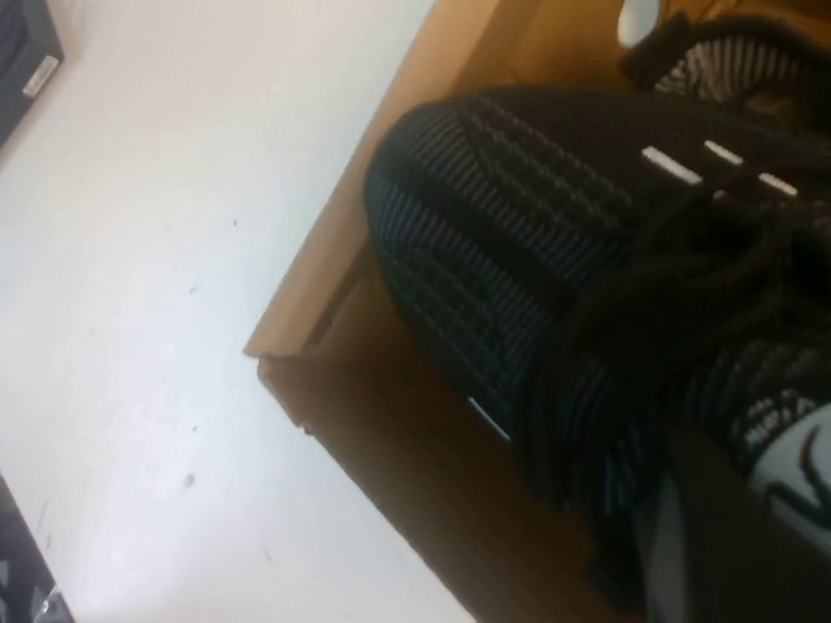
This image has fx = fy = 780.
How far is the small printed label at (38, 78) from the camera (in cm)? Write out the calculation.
Actual size ≈ 4.2 cm
Opposite edges: (27, 95), (53, 58)
Size in the image = sqrt((53 - 27)^2 + (95 - 58)^2) = 45 px
Depth = focal length * actual size / size in the image = 780 * 4.2 / 45 = 72.8 cm
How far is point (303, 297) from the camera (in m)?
0.256
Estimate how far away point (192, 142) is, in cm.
54.1
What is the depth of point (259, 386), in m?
0.447
